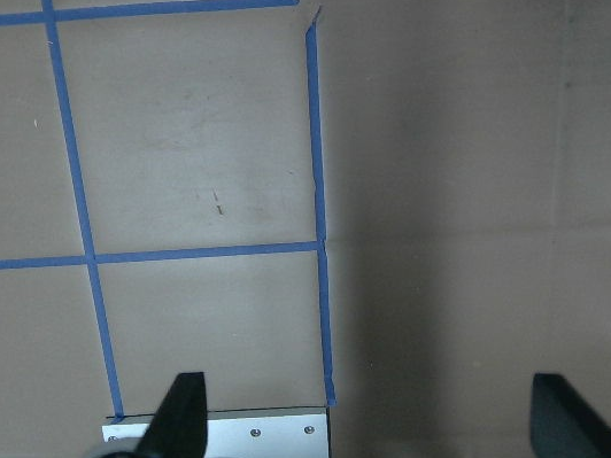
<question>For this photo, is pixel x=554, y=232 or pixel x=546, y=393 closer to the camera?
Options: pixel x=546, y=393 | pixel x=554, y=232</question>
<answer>pixel x=546, y=393</answer>
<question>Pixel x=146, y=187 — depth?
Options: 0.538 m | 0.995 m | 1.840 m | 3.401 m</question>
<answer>0.538 m</answer>
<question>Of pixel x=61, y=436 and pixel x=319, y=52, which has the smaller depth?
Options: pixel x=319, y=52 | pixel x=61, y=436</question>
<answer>pixel x=319, y=52</answer>
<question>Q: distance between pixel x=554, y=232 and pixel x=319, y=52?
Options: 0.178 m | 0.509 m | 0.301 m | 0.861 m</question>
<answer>0.301 m</answer>
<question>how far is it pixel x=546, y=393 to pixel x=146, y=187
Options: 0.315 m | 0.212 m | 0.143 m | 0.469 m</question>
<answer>0.469 m</answer>
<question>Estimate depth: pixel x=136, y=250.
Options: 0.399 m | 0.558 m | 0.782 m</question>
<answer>0.558 m</answer>
